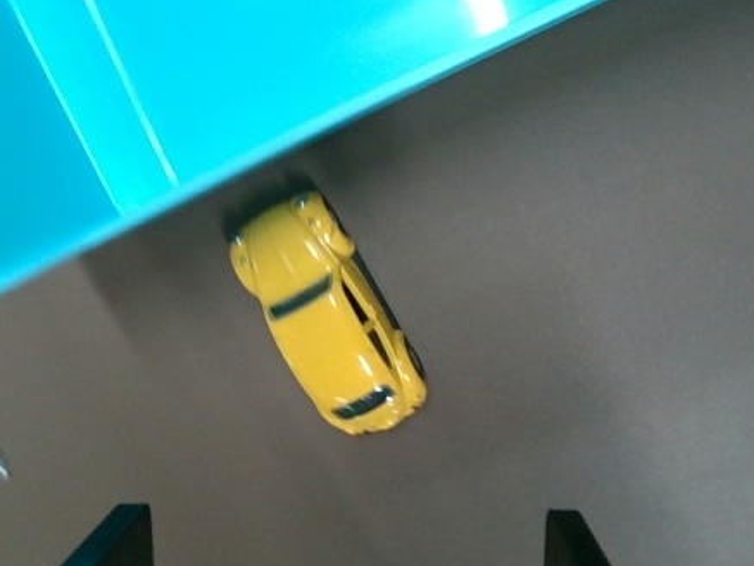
Question: Not the length, the width: how wide is the car located at (328, 327)? Measure in m.
Answer: 0.050 metres

Question: How far would I have to move to get from the bin located at (180, 44) to the car located at (328, 327) in a straight line? Measure in m.
Answer: 0.134 metres

Question: How much does the car located at (328, 327) measure along its longest side? Measure in m.
Answer: 0.108 metres

